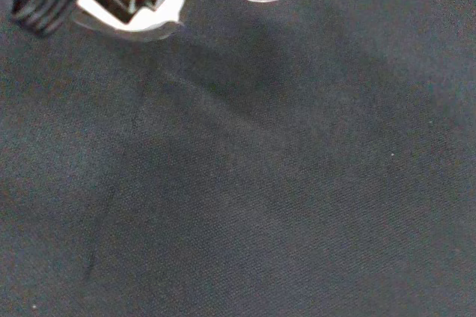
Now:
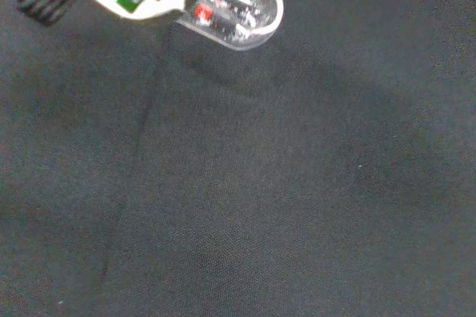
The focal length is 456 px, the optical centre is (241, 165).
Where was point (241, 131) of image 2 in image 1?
[258, 107]
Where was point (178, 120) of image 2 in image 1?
[185, 91]
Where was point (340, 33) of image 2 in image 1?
[372, 1]
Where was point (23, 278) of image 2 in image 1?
out of view
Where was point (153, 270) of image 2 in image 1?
[150, 268]
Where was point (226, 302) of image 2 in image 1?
[235, 308]
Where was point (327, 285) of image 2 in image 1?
[352, 292]
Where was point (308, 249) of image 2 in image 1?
[332, 249]
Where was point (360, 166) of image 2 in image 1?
[392, 154]
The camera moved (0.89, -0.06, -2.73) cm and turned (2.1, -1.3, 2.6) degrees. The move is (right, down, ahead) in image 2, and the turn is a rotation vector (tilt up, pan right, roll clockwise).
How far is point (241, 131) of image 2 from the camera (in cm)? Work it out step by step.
Match in image 1: (258, 107)
Lens distortion: small
Without the rotation = (258, 107) rotated by (-2.1, 1.3, -2.6) degrees = (266, 123)
Shift in x = 266 - 241 = 25 px
Pixels from centre = 266 - 241 = 25 px
Depth = (focal length × move right - pixels from centre × move ahead) / shift = (456 × 0.89 - 25 × (-2.73)) / 25 = (405.84 - (-68.25)) / 25 = 474.09 / 25 = 19.0 cm
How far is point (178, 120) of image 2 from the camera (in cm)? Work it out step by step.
Match in image 1: (185, 91)
Lens distortion: small
Without the rotation = (185, 91) rotated by (-2.1, 1.3, -2.6) degrees = (193, 111)
Shift in x = 193 - 178 = 15 px
Pixels from centre = 193 - 241 = -48 px
Depth = (focal length × move right - pixels from centre × move ahead) / shift = (456 × 0.89 - (-48) × (-2.73)) / 15 = (405.84 - 131.04) / 15 = 274.8 / 15 = 18.3 cm
